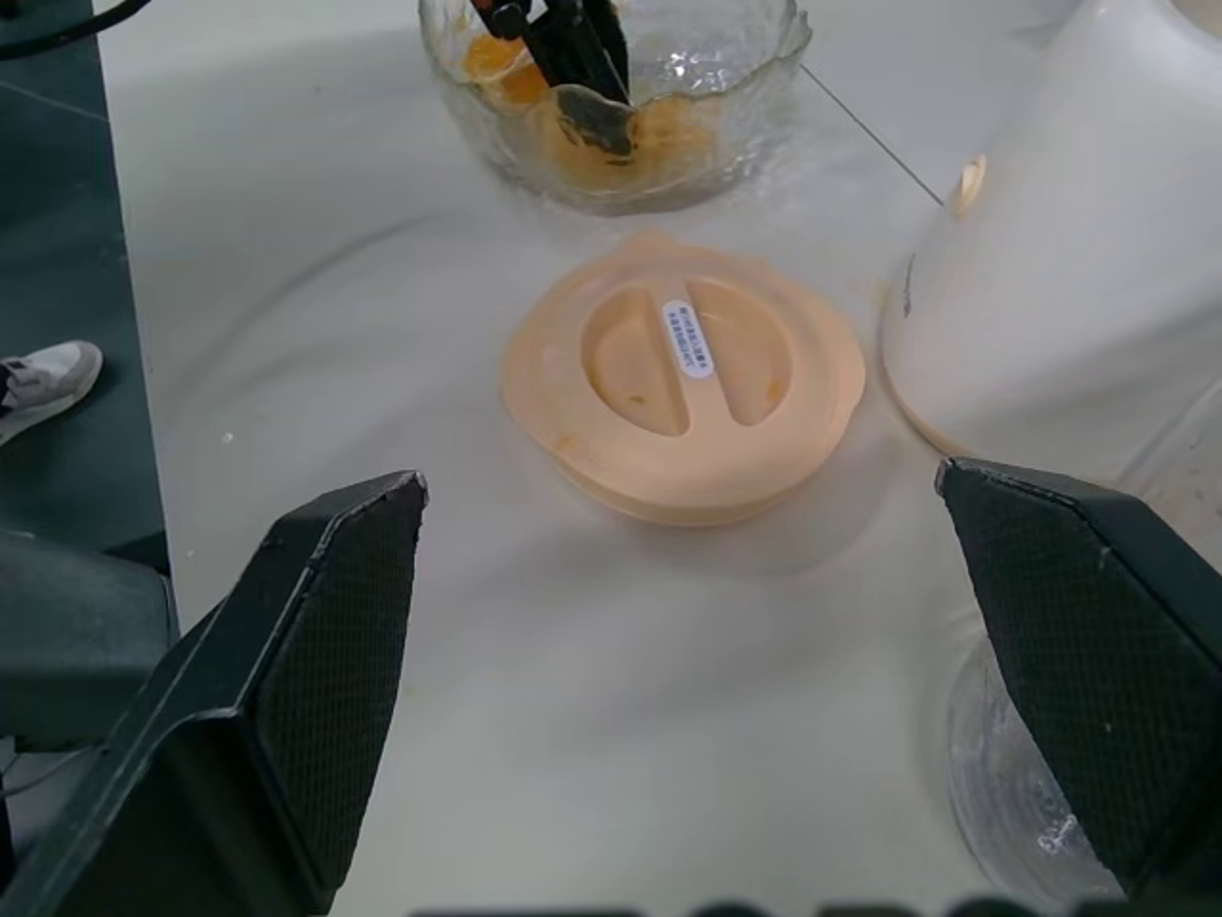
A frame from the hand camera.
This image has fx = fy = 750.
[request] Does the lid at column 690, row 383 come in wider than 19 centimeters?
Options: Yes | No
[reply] No
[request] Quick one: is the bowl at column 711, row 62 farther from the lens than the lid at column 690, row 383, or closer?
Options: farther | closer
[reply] farther
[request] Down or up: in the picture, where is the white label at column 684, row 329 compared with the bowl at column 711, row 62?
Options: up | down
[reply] down
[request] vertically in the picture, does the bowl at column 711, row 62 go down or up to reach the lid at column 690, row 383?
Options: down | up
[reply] down
